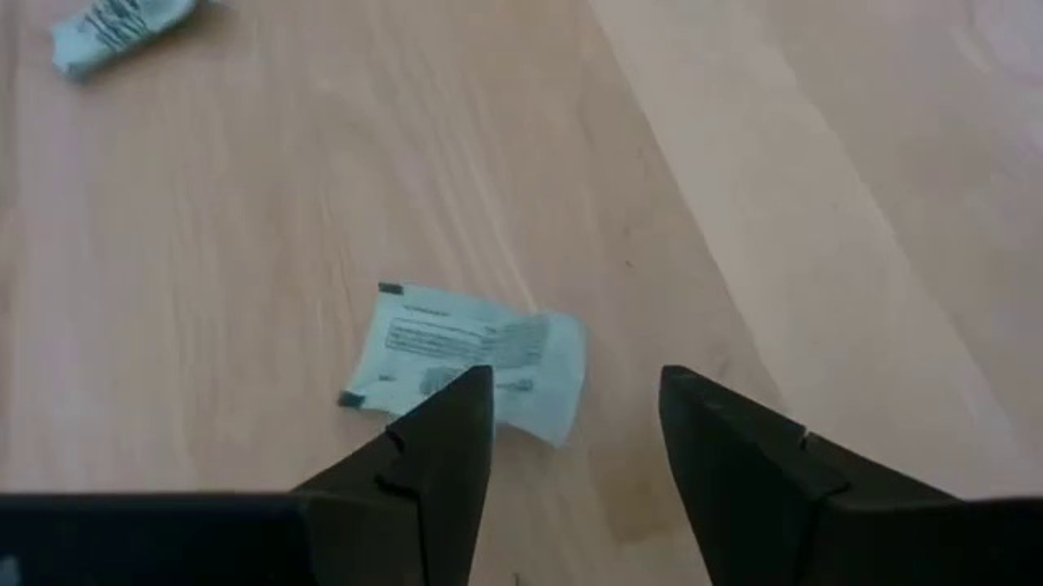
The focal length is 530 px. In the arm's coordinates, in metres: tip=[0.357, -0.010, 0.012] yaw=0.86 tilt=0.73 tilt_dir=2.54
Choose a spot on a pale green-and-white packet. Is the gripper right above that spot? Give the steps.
Pale green-and-white packet: pixel (440, 331)
Spot straight below the gripper: (576, 401)
Offset right in the picture ≈ -0.034 m
Offset up in the picture ≈ 0.018 m
Picture right, in the arm's axes = (cos(yaw), sin(yaw)) = (cos(0.86), sin(0.86)) = (0.652, 0.758)
Picture up, in the arm's axes = (-sin(yaw), cos(yaw)) = (-0.758, 0.652)
Move = offset right × picture right + offset up × picture up = -0.034 × (0.652, 0.758) + 0.018 × (-0.758, 0.652) = (-0.036, -0.014) m
Goal = tip + move = (0.357, -0.010) + (-0.036, -0.014) = (0.321, -0.024) m
Length of the move = √((-0.036)² + (-0.014)²) = 0.039 m
Lined up (within 0.02 m)? 0.039 ≥ 0.02, so no
